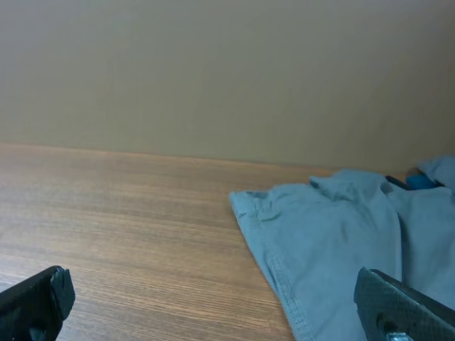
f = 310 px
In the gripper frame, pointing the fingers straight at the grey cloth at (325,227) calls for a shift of 143 mm to the right and 164 mm down.
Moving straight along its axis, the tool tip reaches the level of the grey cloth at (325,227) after 262 mm.
